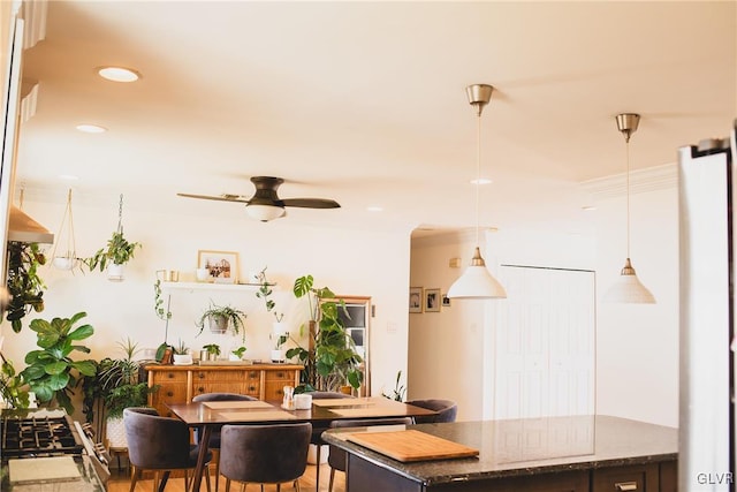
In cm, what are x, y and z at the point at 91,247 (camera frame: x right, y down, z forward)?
(-261, 1, 678)

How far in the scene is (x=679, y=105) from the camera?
3287mm

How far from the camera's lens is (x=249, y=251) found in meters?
7.46

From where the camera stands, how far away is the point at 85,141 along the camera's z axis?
14.4ft

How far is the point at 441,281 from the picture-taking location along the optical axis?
912cm

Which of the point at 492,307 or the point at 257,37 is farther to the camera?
the point at 492,307

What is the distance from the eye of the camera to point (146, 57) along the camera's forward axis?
2.83 meters

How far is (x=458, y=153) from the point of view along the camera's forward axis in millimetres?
4391

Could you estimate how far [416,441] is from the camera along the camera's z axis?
9.95 ft

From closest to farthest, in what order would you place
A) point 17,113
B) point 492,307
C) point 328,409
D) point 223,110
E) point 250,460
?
1. point 17,113
2. point 223,110
3. point 250,460
4. point 328,409
5. point 492,307

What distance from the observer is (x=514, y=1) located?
89.1 inches

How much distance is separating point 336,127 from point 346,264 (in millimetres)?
4166

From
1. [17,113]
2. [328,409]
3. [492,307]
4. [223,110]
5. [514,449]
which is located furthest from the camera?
[492,307]

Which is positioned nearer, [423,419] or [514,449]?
[514,449]

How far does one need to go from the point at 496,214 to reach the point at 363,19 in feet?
15.4

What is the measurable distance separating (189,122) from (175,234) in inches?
137

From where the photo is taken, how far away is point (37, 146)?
4582 millimetres

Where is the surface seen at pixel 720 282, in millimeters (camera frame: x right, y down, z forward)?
(424, 44, 866)

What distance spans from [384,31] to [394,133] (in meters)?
1.42

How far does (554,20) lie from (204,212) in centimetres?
521

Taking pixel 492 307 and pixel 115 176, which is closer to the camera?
pixel 115 176

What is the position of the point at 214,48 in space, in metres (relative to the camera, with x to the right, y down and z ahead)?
(-0.58, -0.75, 2.73)

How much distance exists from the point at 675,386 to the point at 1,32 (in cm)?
424
